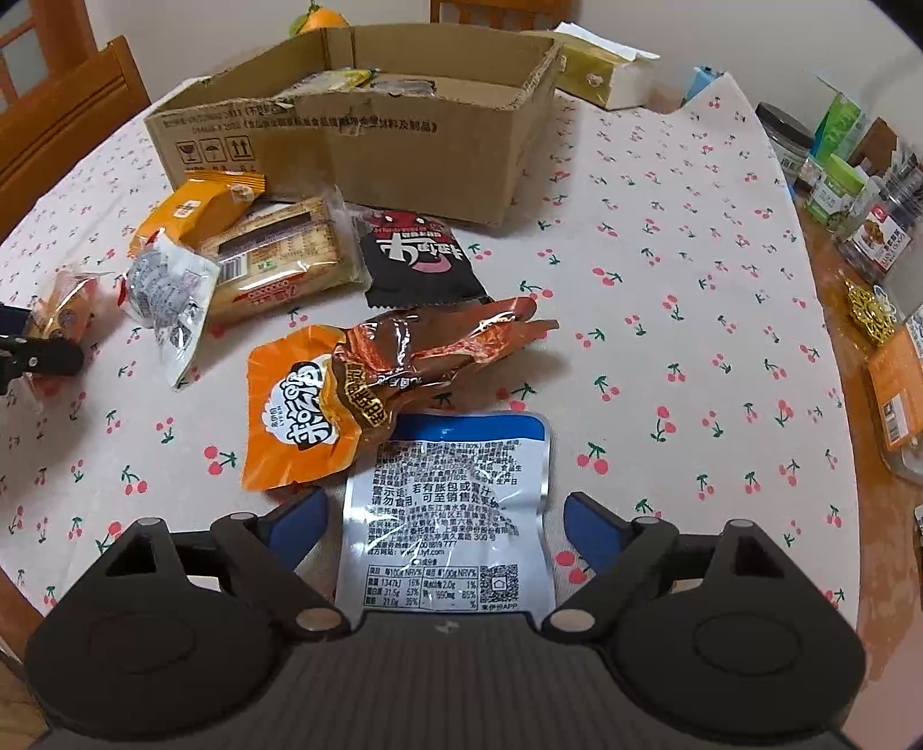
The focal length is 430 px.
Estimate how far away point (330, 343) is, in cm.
17.7
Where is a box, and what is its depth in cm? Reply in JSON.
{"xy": [450, 154], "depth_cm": 19.1}
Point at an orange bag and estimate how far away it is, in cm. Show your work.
Position in the image: (328, 392)
Endpoints: (248, 430), (535, 311)
Size in pixels = sqrt((535 - 248)**2 + (430 - 311)**2) = 311 px
True size ~ 12.8 cm
Distance from the camera = focal length * true size / size in pixels = 430 * 12.8 / 311 = 17.7 cm
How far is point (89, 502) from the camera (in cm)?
14.7
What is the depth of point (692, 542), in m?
0.08
